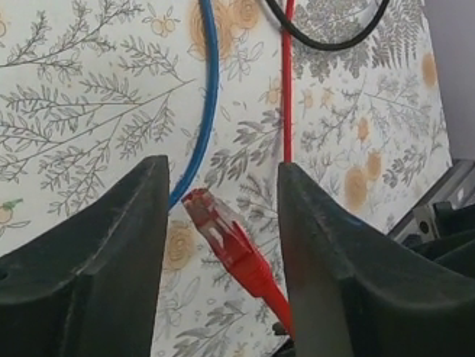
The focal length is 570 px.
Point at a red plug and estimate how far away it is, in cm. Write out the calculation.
Location: (213, 218)
Edges: (228, 272), (258, 251)
Size in the image = √((258 - 228)² + (272 - 251)²) = 37 px
True size ≈ 1.1 cm
Depth = focal length · true size / size in the image = 570 · 1.1 / 37 = 16.9 cm
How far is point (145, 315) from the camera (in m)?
0.11
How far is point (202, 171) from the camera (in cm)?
36.4
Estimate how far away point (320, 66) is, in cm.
47.8
